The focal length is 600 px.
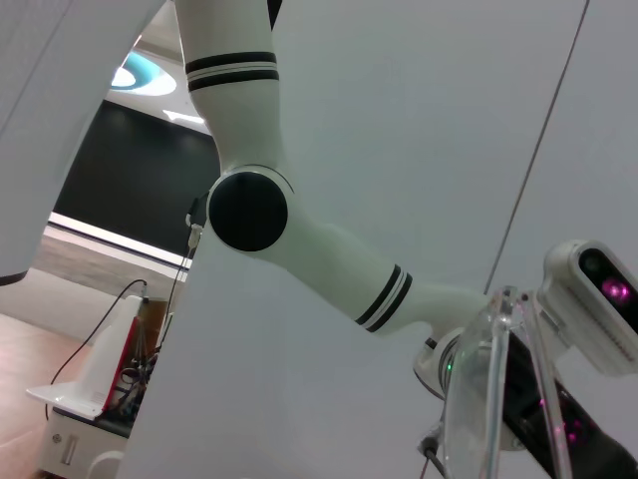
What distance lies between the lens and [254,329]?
796 mm

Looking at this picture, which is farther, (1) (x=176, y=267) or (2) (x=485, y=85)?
(1) (x=176, y=267)

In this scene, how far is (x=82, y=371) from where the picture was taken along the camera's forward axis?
1923mm

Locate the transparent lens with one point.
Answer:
(478, 399)

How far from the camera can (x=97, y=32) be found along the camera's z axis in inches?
10.28

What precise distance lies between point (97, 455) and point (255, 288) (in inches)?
53.16

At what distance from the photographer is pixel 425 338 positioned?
76.9 cm

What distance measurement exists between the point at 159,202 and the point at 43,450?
7.513 feet

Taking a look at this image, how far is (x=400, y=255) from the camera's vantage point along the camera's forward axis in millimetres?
775

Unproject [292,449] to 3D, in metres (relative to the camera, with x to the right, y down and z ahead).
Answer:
(-0.042, 0.268, 0.780)

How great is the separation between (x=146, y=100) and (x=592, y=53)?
124.61 inches

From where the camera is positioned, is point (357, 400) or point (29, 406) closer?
point (357, 400)

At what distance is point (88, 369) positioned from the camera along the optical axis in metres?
1.90

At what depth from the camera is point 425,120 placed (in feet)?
2.56

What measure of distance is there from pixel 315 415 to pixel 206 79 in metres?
0.49

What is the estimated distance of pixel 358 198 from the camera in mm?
783

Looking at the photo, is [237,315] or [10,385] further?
[10,385]

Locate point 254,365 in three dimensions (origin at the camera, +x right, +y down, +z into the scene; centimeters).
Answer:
(-9.3, 16.3, 79.3)
